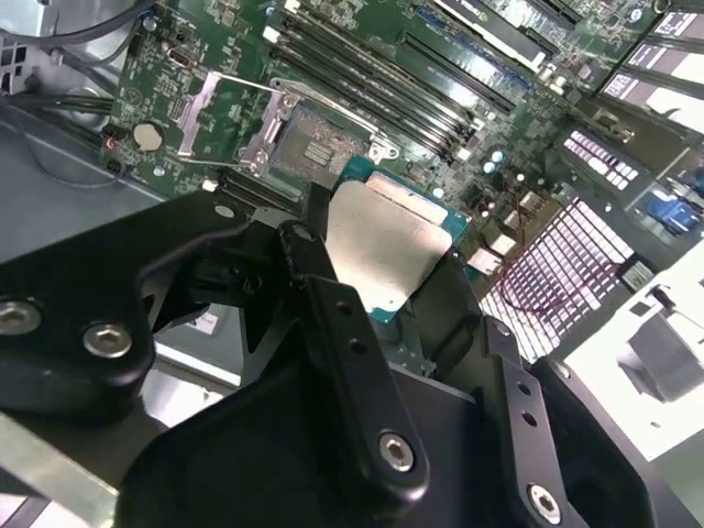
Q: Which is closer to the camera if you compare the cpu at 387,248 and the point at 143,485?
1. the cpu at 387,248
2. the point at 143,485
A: 2
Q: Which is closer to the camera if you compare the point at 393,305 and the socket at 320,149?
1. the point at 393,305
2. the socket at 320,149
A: 1
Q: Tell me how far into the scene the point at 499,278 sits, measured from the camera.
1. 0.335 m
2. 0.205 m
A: 1
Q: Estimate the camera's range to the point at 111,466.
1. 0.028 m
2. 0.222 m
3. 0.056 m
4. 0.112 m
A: 3
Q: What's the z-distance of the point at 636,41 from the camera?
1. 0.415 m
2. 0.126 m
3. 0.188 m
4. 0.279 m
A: 4
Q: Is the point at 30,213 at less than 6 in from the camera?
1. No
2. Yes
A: 1
